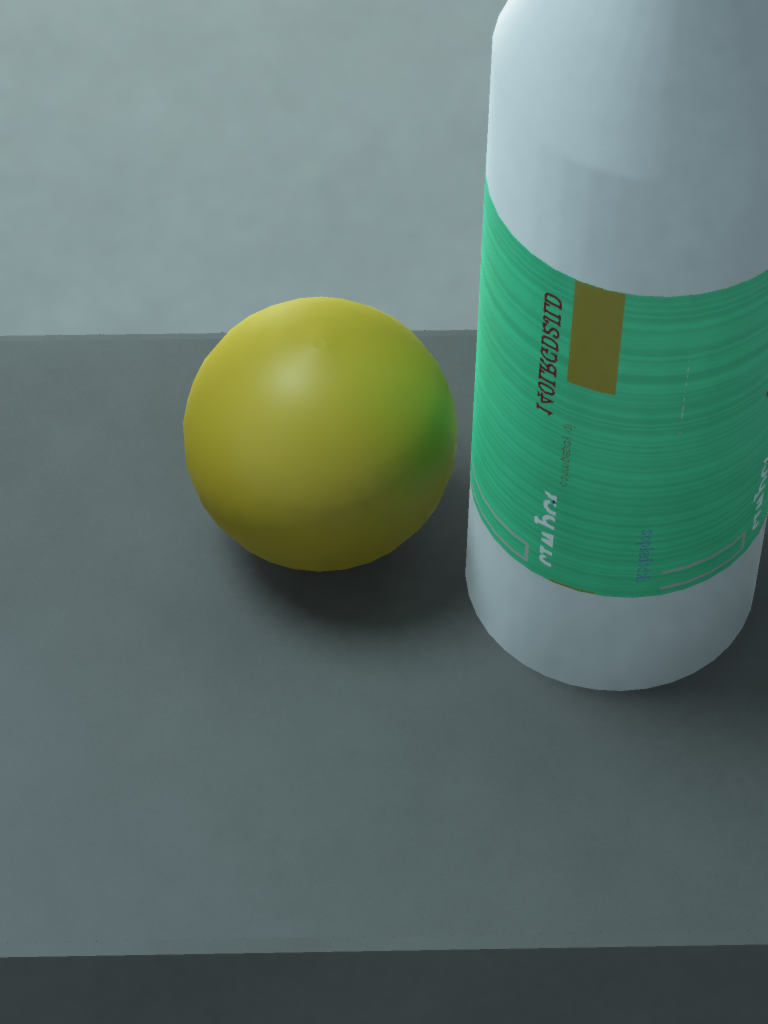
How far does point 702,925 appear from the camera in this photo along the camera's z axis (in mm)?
774

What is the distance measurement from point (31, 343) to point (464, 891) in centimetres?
21.1

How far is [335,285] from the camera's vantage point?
1.695 m

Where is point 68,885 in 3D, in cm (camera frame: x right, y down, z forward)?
(-7.7, 9.1, 77.9)

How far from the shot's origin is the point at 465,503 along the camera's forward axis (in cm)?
85.4

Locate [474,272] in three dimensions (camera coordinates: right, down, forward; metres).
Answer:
(0.048, -0.128, 1.706)

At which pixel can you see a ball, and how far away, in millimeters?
(320, 434), 787 millimeters

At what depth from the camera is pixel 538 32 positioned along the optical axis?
0.674m

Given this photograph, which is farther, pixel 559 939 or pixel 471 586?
pixel 471 586

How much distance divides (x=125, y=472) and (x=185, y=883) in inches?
5.12

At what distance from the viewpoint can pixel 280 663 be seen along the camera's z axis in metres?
0.821

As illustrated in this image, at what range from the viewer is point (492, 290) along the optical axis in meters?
0.734

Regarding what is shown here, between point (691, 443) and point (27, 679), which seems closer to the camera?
point (691, 443)

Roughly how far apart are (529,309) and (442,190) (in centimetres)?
93.9

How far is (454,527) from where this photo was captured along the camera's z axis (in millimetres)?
849

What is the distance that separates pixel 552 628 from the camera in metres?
0.802

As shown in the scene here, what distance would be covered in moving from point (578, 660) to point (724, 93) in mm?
193
